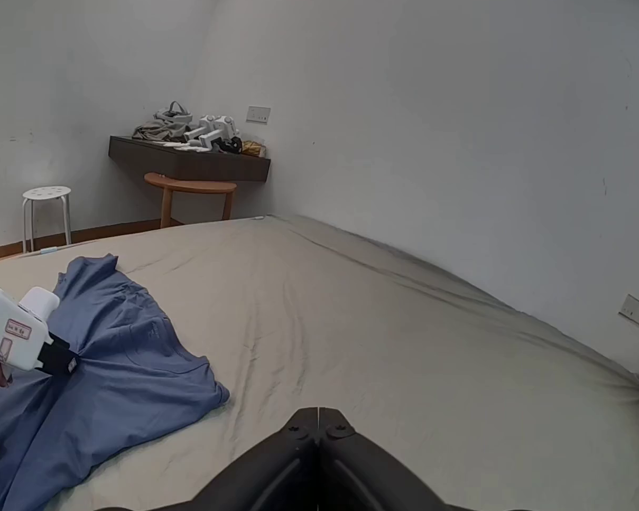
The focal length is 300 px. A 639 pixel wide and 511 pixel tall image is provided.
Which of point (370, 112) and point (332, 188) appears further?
point (332, 188)

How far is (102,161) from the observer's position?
1604 millimetres

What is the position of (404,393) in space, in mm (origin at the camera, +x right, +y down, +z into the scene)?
(157, 250, 494)

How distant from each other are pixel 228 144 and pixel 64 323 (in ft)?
4.20

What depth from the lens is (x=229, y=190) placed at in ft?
4.24

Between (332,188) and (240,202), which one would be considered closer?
(332,188)

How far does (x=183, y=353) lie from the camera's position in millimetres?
448

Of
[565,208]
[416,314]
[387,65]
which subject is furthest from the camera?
[387,65]

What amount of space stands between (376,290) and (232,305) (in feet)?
1.50

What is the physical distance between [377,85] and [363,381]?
4.331ft

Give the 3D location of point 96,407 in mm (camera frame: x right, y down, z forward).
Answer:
(-305, 197, 296)

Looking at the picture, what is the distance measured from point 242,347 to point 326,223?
3.611 ft

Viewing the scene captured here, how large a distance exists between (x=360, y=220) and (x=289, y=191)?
45.4 cm

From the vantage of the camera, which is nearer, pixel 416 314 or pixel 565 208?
pixel 416 314

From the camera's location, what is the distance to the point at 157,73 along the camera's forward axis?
164.1 centimetres

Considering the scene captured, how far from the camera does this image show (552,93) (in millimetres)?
888

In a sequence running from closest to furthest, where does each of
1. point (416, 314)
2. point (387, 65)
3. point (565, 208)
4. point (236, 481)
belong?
point (236, 481) → point (416, 314) → point (565, 208) → point (387, 65)

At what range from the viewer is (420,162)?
125.2 centimetres

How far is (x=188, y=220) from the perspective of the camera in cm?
205.4

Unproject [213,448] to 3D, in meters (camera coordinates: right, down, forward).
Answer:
(-0.135, 0.238, 0.307)

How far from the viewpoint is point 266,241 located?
106.9cm

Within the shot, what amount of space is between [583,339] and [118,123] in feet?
9.35

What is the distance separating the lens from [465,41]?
1028 mm
